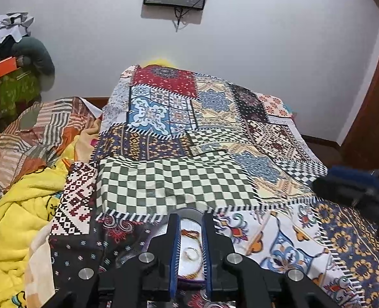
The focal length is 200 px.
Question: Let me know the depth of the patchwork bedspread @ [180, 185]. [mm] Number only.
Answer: 306

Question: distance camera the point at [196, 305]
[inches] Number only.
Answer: 7.0

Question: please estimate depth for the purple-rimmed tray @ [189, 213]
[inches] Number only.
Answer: 9.8

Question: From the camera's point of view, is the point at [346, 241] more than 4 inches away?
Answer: Yes

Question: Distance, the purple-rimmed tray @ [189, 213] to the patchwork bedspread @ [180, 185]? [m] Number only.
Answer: 0.066

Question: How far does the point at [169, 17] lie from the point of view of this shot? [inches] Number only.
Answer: 44.5

